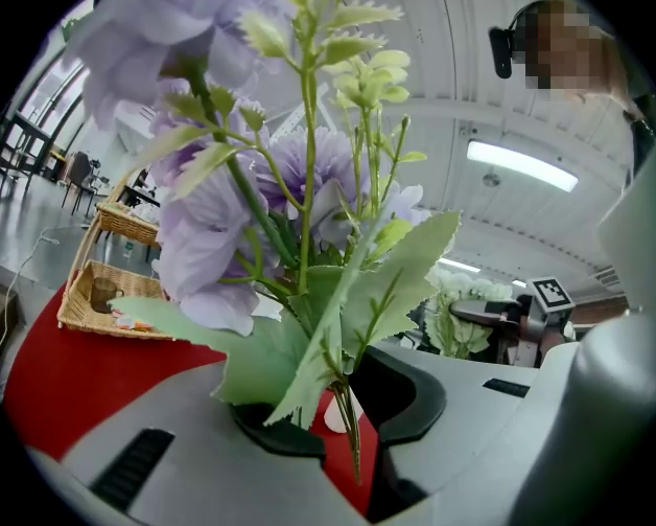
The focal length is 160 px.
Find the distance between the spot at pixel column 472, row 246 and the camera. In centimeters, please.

Roughly 272.0 cm.

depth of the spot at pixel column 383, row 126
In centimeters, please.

Looks like 146.6 cm.

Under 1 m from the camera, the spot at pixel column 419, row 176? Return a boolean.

false

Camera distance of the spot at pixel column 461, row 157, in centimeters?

Somewhere near 132.1 cm.

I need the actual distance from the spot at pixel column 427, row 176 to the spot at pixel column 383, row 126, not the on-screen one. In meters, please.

I'd say 0.965 m.

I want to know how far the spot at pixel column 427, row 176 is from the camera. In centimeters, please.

About 189.3 cm.

